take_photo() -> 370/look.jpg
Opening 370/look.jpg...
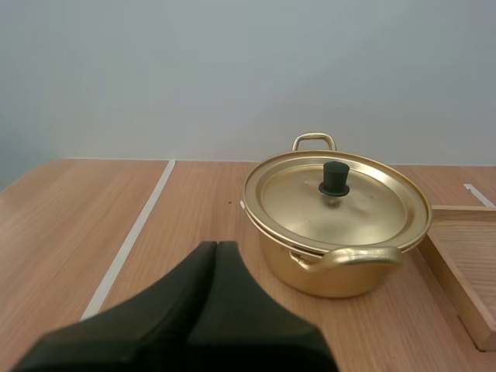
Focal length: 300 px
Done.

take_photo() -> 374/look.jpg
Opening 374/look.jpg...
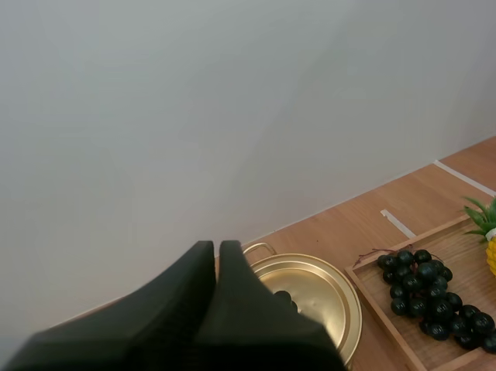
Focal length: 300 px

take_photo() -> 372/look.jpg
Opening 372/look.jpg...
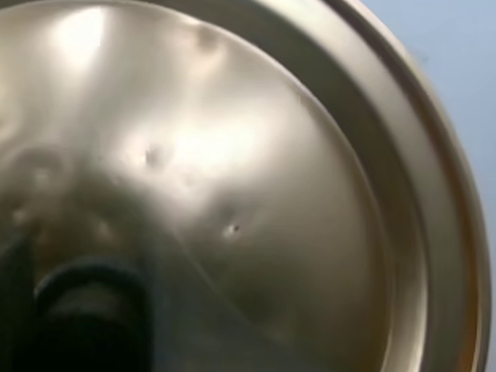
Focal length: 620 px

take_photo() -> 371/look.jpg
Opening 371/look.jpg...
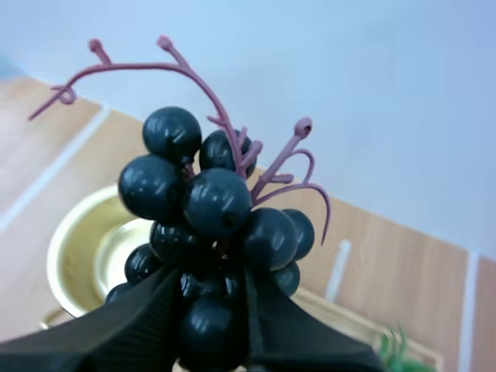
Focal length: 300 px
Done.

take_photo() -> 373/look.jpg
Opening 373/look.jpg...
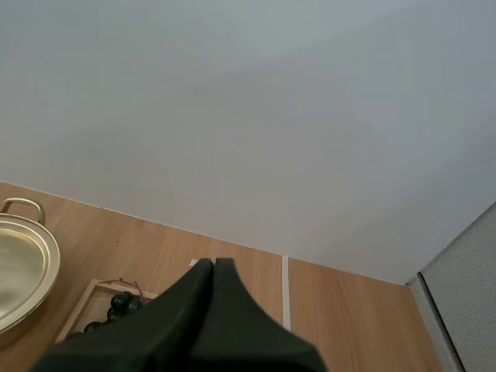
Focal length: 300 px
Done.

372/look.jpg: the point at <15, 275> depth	11 cm
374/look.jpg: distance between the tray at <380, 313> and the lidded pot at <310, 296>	9 cm
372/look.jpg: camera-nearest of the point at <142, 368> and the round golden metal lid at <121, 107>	The point at <142, 368>
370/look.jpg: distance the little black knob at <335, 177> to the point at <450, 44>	29 cm
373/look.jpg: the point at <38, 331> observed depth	37 cm
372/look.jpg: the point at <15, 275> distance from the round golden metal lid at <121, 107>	5 cm
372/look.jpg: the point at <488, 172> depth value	56 cm
